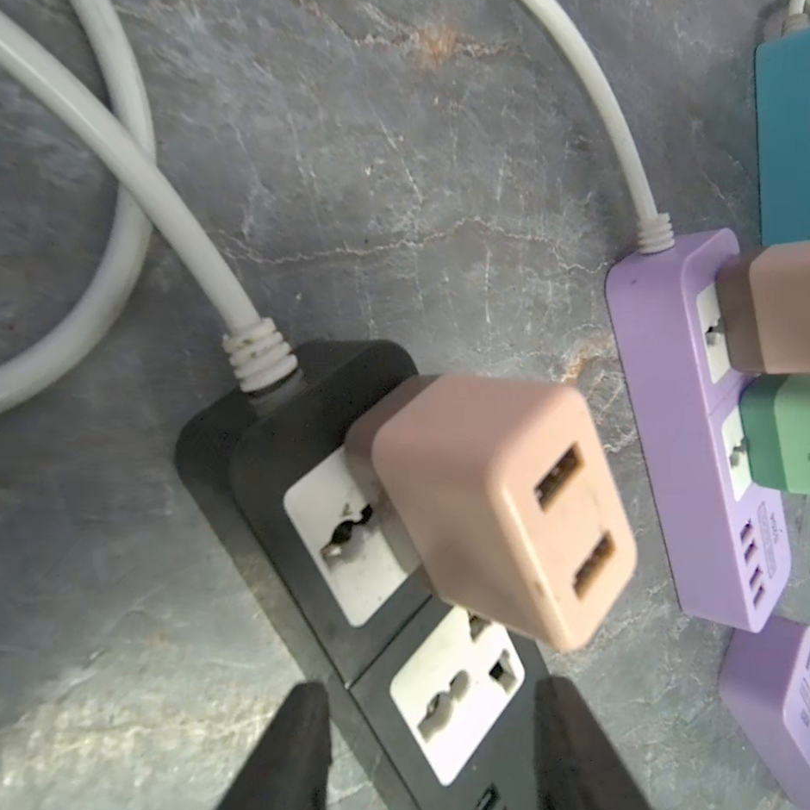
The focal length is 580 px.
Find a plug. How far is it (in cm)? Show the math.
Position in the image: (804, 298)
Opposite edges: (795, 243), (809, 371)
Apparent size = sqrt((809 - 795)^2 + (371 - 243)^2) = 129 px
Real size: about 4.3 cm
Depth = focal length * real size / apparent size = 580 * 4.3 / 129 = 19.3 cm
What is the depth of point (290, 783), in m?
0.07
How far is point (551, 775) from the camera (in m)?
0.08
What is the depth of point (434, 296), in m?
0.18
